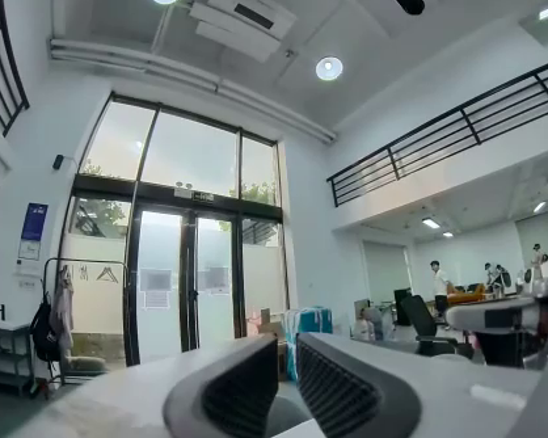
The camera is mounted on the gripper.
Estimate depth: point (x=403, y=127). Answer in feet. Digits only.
10.2
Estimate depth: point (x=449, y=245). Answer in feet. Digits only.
16.6
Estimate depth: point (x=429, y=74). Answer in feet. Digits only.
8.8
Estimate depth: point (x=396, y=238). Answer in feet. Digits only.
17.7
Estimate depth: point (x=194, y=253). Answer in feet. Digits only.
8.9
